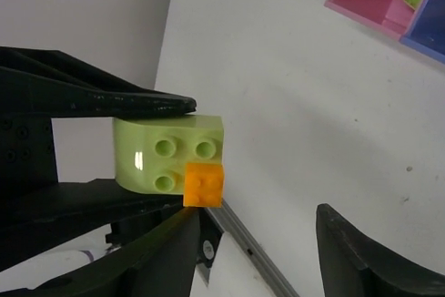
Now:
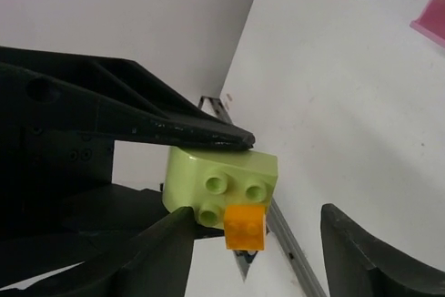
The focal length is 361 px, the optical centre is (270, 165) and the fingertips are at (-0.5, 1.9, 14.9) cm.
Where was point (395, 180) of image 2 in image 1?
[337, 157]
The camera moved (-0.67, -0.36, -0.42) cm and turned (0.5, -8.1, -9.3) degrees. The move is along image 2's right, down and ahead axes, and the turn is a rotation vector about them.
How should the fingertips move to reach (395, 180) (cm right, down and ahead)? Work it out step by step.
Same point in image 1: (337, 157)
Lens distortion: small
Without the rotation = (337, 157) rotated by (-0.5, 8.1, 9.3) degrees = (392, 175)
Parallax in y = 175 - 180 = -5 px, too small to triangulate
Estimated depth ~ 35.7 cm
Right of the camera = (x - centre x) * depth / focal length = (395 - 270) * 35.7 / 361 = 12.4 cm
Down from the camera = (y - centre y) * depth / focal length = (180 - 165) * 35.7 / 361 = 1.5 cm
From the fingertips = (right, down, depth) - fingertips = (12.4, 1.5, 35.7) - (-0.5, 1.9, 14.9) = (12.9, -0.4, 20.8) cm
Between the fingers? no
